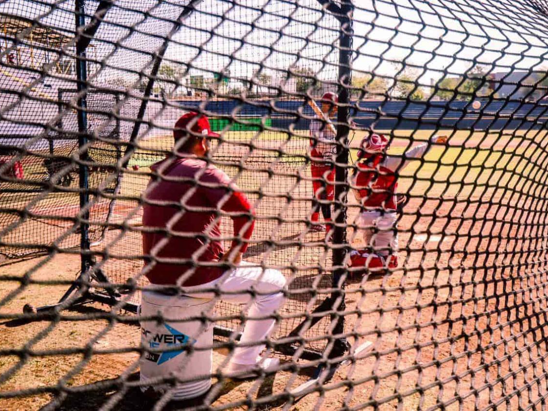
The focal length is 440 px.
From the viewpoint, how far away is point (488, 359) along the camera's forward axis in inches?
132

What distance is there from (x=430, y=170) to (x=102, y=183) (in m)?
12.6

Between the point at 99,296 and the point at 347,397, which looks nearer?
the point at 347,397

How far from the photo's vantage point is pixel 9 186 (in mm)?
8897

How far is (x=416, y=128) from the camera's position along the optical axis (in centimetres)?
214

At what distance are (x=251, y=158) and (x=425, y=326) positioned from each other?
3.82 metres

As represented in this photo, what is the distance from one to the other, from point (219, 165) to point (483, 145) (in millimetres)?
19945

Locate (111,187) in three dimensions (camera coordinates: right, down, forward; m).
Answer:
(-1.87, -0.21, 5.06)

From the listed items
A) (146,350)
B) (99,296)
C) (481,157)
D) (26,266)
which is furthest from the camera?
(481,157)

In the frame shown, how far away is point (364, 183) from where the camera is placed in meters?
4.72

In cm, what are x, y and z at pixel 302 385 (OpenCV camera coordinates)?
(20, 125, 306)

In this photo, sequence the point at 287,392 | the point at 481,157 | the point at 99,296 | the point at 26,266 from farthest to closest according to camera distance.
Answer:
the point at 481,157 > the point at 26,266 > the point at 99,296 > the point at 287,392

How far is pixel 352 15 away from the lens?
8.12ft

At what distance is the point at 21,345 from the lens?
358 cm

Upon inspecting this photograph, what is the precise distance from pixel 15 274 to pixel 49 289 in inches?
23.5

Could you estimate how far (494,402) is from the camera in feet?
7.70

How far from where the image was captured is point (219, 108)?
4844 mm

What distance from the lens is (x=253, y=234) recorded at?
636 centimetres

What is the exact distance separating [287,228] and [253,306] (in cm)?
407

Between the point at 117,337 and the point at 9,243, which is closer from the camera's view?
the point at 9,243

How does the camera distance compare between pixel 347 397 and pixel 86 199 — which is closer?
pixel 347 397

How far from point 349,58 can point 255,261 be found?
3.26 metres

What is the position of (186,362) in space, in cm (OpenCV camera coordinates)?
(-29, 52, 147)
